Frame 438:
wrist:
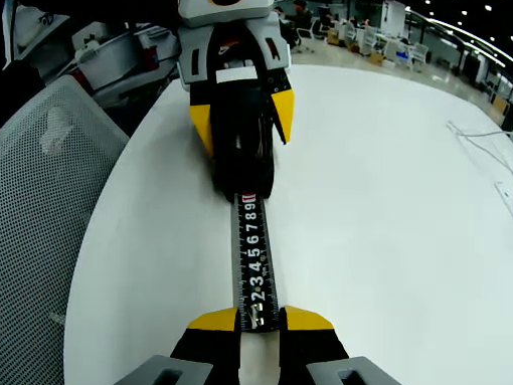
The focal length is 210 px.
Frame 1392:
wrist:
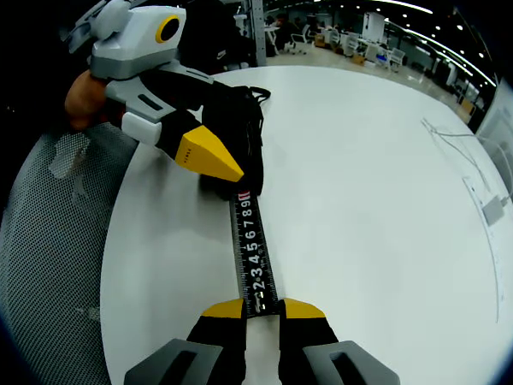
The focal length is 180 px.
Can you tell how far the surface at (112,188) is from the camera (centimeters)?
approximately 21.3 centimetres
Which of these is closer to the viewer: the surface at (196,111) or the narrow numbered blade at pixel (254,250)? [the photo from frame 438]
the narrow numbered blade at pixel (254,250)
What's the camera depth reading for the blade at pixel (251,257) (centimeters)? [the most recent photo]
approximately 11.4 centimetres
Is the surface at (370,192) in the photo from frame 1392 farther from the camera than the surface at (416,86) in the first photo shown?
no
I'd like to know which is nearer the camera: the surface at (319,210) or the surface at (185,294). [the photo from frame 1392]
the surface at (185,294)
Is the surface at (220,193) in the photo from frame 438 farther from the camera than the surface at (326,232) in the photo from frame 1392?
yes
